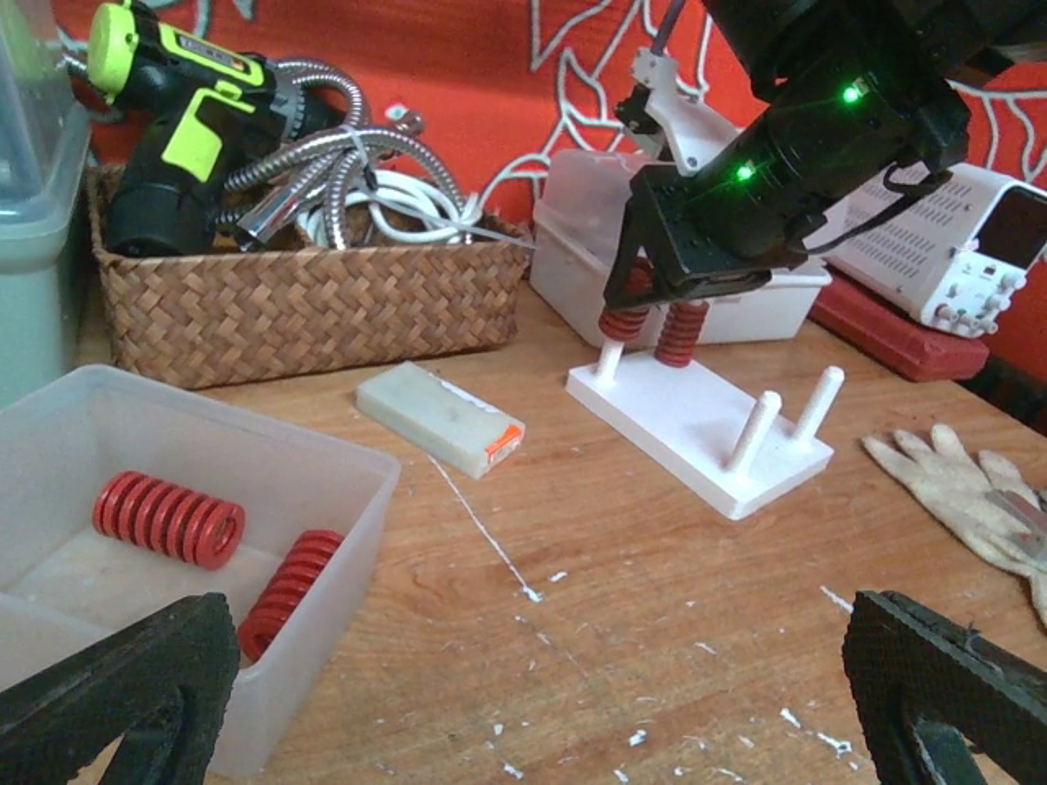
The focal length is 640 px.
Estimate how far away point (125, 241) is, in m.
0.324
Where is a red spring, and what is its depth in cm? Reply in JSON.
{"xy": [175, 522], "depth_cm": 26.2}
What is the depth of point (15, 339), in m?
0.300
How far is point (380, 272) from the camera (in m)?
0.399
